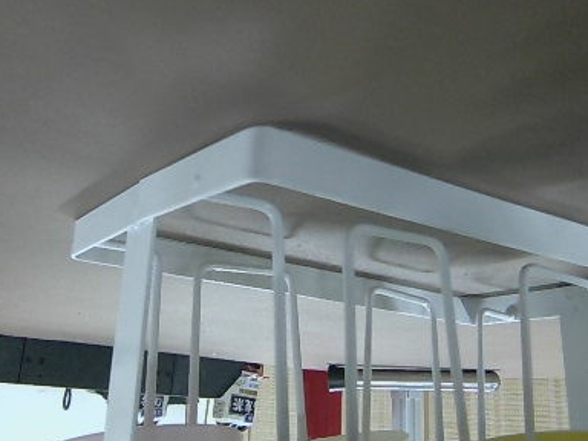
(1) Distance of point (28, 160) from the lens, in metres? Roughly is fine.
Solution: 0.21 m
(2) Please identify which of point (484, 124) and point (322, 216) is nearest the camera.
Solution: Point (484, 124)
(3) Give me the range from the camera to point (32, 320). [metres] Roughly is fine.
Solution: 0.60 m
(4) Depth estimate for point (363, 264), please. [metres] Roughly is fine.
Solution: 0.32 m
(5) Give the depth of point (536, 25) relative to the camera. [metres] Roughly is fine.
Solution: 0.12 m
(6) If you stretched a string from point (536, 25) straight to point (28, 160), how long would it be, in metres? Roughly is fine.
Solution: 0.15 m
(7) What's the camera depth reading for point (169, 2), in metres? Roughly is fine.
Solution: 0.12 m
